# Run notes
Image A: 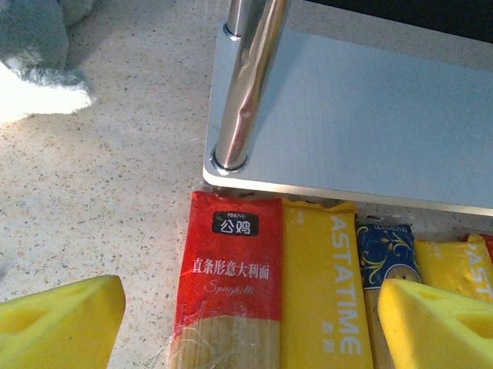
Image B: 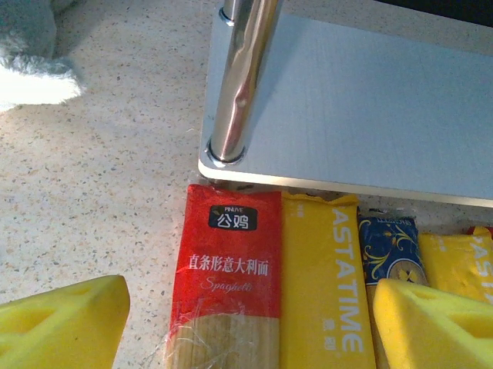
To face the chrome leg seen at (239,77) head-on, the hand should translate 0.7 centimeters left and 5.1 centimeters up.
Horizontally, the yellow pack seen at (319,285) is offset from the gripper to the right.
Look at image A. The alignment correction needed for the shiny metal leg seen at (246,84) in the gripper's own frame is 0.3 centimeters left and 4.6 centimeters up.
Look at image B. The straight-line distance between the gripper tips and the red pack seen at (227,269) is 14.2 centimeters.
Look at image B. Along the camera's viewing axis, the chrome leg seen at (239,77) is 16.1 centimeters out.
